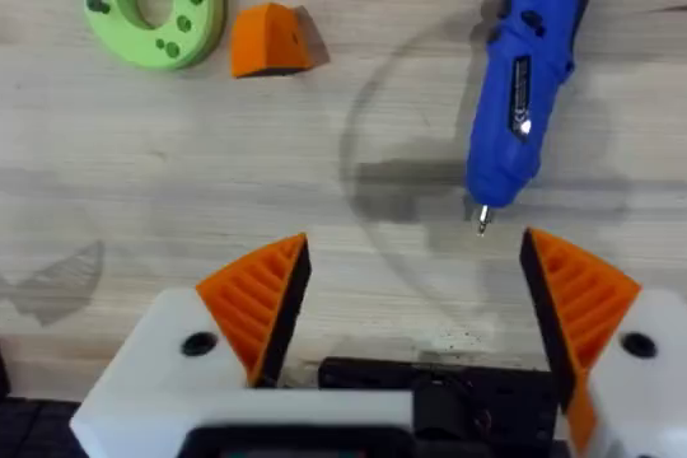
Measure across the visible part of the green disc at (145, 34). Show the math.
Actual span ≈ 7.9 cm
Opposite edges: (97, 34), (219, 34)
Span in the image = 219 − 97 = 122 px
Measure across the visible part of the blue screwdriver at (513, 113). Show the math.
Actual span ≈ 4.3 cm
Opposite edges: (478, 106), (547, 120)
Span in the image = √((547 − 478)² + (120 − 106)²) = 70 px
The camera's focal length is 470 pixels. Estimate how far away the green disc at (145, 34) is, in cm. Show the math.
Distance from the camera = focal length × actual span ÷ span in the image = 470 × 7.9 ÷ 122 = 30.4 cm
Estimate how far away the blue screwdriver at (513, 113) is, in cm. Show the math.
Distance from the camera = focal length × actual span ÷ span in the image = 470 × 4.3 ÷ 70 = 28.9 cm
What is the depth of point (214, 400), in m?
0.10
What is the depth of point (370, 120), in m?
0.33
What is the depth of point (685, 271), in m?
0.35
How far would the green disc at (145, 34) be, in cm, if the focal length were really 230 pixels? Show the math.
Distance from the camera = focal length × actual span ÷ span in the image = 230 × 7.9 ÷ 122 = 14.9 cm
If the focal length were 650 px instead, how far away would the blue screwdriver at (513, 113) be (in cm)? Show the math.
Distance from the camera = focal length × actual span ÷ span in the image = 650 × 4.3 ÷ 70 = 39.9 cm
